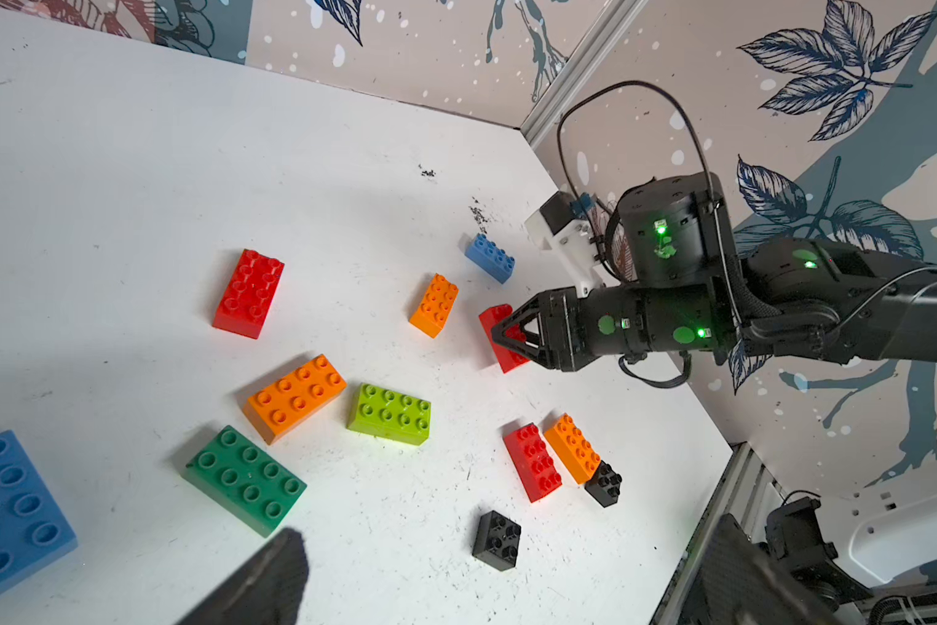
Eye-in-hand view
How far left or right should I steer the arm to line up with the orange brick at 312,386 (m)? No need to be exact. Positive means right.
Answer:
-0.14
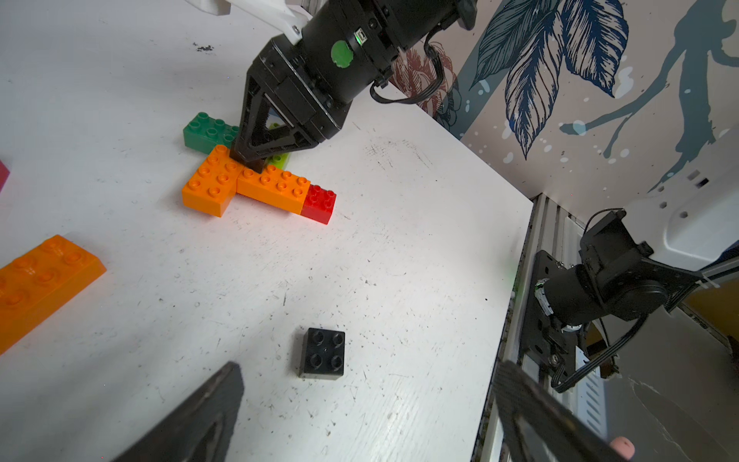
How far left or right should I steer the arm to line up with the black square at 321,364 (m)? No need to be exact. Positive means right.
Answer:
-0.04
